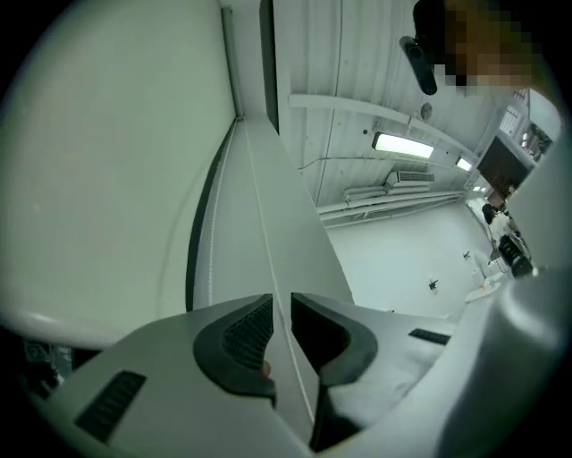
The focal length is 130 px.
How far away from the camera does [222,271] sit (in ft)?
0.673

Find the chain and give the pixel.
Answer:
[262, 216]

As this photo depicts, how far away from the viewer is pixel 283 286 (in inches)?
7.47

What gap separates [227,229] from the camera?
0.250 metres

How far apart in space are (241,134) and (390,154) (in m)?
2.119

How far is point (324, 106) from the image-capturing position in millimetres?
888

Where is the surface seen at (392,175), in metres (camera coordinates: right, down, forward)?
(1.730, -0.865, 1.775)

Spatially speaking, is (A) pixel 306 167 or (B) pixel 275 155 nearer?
(B) pixel 275 155

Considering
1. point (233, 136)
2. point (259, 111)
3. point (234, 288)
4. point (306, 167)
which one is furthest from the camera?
point (306, 167)

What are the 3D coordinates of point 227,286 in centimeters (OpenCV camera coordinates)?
(-9.2, 9.1, 19.2)

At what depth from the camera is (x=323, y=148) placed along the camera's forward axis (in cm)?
144.9

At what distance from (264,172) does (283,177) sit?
6.0cm

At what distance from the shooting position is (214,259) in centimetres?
21.6

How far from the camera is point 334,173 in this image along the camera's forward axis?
1782mm

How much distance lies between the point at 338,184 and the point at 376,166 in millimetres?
678

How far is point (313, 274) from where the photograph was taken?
0.647ft

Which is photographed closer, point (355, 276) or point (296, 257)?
point (296, 257)

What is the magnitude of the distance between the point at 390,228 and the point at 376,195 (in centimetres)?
68.2
